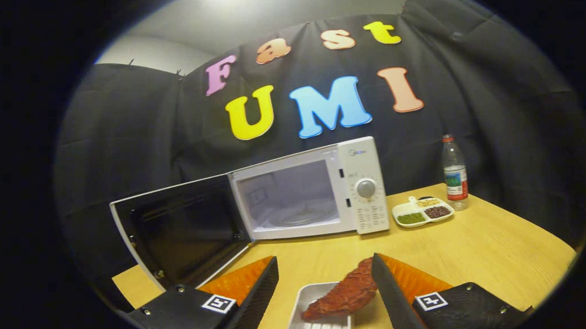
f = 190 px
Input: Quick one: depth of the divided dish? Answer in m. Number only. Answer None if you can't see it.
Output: 0.342
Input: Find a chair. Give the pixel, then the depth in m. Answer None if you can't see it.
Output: None
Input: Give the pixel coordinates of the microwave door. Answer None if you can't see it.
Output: (183, 237)
